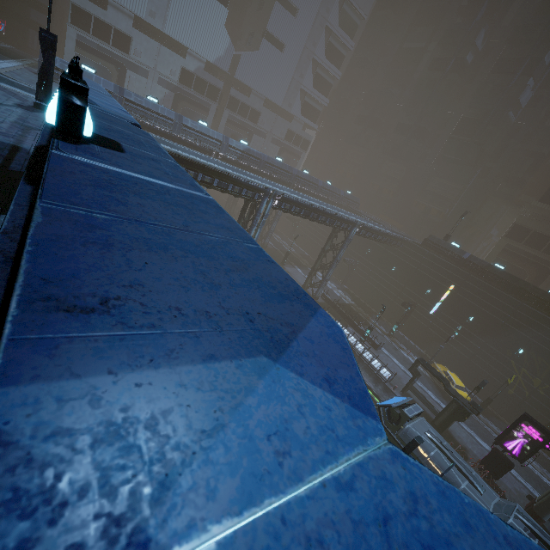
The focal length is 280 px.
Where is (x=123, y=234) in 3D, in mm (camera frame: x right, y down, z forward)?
(-686, -185, 1244)

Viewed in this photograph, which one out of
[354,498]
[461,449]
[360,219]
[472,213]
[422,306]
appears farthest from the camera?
[472,213]

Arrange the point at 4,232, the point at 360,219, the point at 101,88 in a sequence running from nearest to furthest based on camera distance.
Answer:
the point at 4,232, the point at 101,88, the point at 360,219

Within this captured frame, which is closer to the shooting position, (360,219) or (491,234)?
(360,219)

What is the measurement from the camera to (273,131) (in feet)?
209

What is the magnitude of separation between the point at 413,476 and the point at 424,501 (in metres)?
0.06

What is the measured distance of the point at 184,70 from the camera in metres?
49.5

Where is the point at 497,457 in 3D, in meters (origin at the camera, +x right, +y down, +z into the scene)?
(17.20, 14.14, 21.30)

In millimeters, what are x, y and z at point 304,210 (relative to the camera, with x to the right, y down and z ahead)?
(3046, -6577, 28250)

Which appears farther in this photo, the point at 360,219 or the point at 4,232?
the point at 360,219

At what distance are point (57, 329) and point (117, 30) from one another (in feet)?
202

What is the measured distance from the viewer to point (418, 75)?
58562 millimetres

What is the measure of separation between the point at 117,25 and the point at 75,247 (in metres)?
60.9

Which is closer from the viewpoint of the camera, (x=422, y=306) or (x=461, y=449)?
(x=461, y=449)

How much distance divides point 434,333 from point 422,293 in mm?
5752

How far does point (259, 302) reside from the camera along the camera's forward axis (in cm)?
122

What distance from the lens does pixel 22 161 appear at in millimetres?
6543

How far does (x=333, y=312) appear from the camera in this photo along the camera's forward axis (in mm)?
37156

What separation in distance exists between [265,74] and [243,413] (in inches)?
2733

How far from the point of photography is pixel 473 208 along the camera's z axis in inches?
1934

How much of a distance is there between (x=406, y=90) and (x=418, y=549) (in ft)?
255

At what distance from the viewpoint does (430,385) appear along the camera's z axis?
3086 centimetres

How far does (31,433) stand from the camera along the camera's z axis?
18.9 inches
